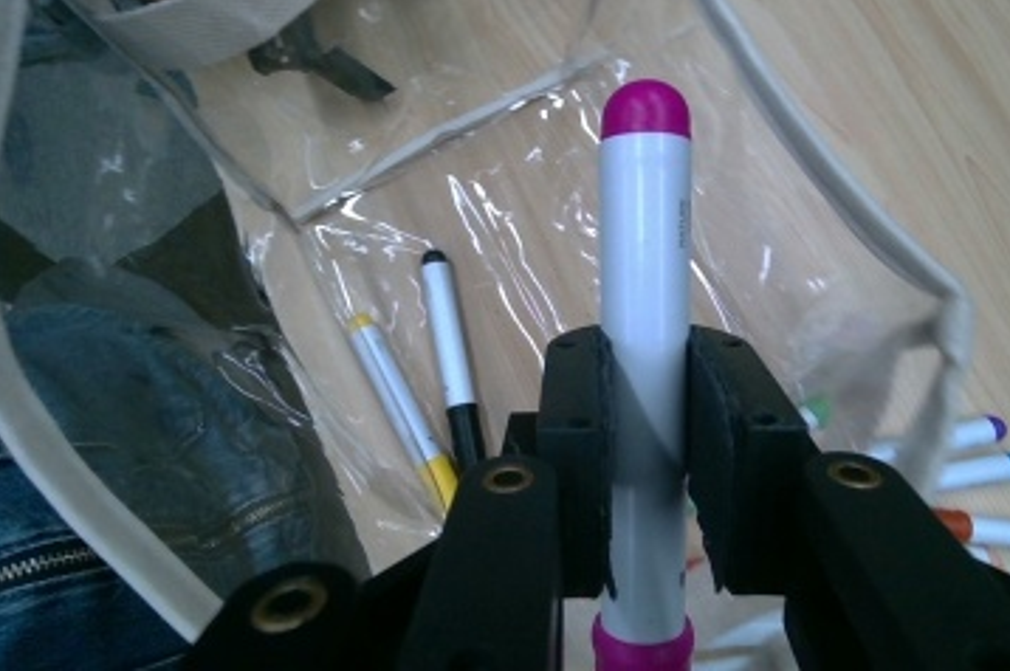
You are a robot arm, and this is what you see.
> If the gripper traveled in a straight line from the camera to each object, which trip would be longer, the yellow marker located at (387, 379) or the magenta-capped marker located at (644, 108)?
the yellow marker
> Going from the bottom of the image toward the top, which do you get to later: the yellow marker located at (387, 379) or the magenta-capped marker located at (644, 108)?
the magenta-capped marker
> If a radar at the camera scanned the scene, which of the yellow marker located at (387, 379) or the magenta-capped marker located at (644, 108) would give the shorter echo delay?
the magenta-capped marker
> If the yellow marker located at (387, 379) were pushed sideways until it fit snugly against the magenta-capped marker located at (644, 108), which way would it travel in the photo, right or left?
right
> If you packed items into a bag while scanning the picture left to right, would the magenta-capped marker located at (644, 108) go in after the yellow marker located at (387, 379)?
yes
